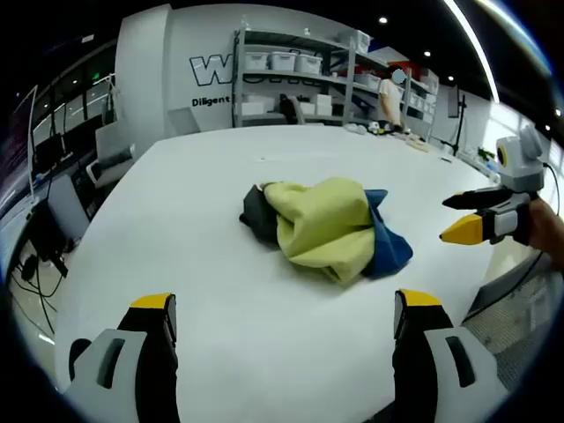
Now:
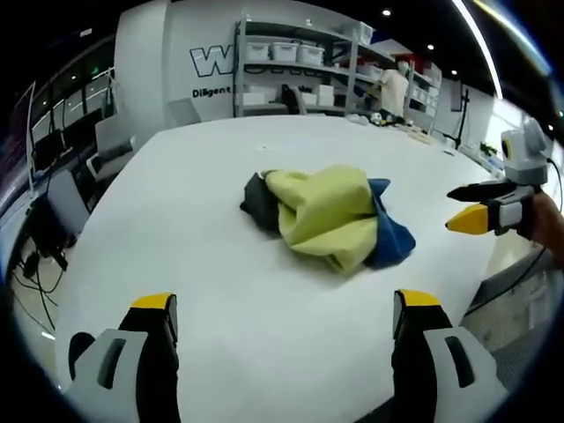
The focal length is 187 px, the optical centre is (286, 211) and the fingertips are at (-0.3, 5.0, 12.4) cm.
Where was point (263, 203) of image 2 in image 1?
[262, 216]
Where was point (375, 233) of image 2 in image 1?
[373, 245]
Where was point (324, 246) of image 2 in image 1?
[322, 258]
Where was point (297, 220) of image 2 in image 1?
[295, 233]
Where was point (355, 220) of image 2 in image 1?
[353, 232]
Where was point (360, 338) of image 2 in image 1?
[359, 345]
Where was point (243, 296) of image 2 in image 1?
[242, 306]
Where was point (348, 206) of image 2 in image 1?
[345, 218]
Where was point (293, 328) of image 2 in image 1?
[292, 336]
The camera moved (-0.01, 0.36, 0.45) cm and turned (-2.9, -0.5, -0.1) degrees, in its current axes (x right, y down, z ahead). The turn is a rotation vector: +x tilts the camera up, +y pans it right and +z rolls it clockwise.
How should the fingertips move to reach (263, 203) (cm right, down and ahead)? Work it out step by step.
Match in image 1: (262, 216)
Lens distortion: small
Corrected for the turn = (262, 216) rotated by (2.9, 0.5, 0.1) degrees = (264, 206)
Disparity in y = 206 - 203 = 3 px, too small to triangulate
Depth ~ 27.1 cm
Right of the camera = (x - centre x) * depth / focal length = (263 - 286) * 27.1 / 187 = -3.3 cm
Down from the camera = (y - centre y) * depth / focal length = (203 - 211) * 27.1 / 187 = -1.2 cm
Offset = (right, down, depth) - fingertips = (-3.3, -1.2, 27.1) - (-0.3, 5.0, 12.4) = (-3.0, -6.2, 14.7) cm
If I closed now, would that point be between the fingertips? no
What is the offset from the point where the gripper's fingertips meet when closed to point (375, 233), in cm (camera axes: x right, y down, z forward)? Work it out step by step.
Match in image 1: (373, 245)
Lens distortion: small
Corrected for the turn = (373, 245) rotated by (2.9, 0.5, 0.1) degrees = (374, 236)
Disparity in y = 236 - 233 = 3 px, too small to triangulate
Depth ~ 20.9 cm
Right of the camera ~ 10.9 cm
Down from the camera ~ 2.8 cm
Offset = (right, down, depth) - fingertips = (10.9, 2.8, 20.9) - (-0.3, 5.0, 12.4) = (11.2, -2.2, 8.5) cm
If I closed now, would that point be between the fingertips? no
